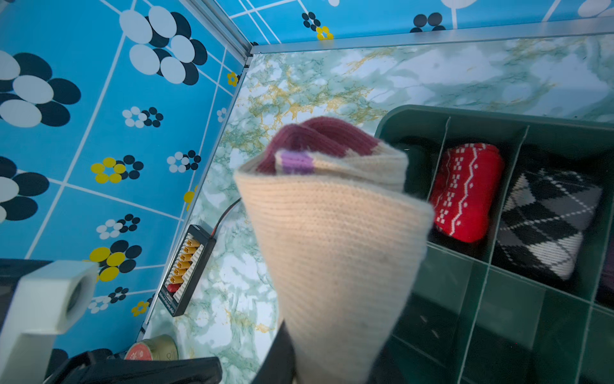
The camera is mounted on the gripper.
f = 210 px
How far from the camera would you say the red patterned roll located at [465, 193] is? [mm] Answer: I'd estimate 204 mm.
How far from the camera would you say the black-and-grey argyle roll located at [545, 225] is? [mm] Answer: Close to 170 mm.
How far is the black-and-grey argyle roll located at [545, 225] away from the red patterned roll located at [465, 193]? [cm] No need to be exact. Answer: I get 6 cm.
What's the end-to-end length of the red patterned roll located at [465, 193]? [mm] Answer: I'd guess 90 mm.
